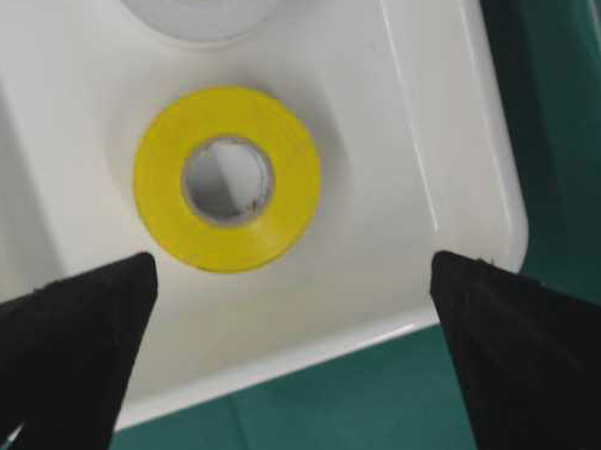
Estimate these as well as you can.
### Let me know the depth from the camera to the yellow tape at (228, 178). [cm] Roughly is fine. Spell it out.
Thirty-one centimetres.

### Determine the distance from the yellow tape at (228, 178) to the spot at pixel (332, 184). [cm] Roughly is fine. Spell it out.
Five centimetres.

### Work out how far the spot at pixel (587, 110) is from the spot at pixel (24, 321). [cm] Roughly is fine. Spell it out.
Thirty-one centimetres.

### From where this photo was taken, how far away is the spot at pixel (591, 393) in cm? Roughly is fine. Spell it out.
Nine centimetres.

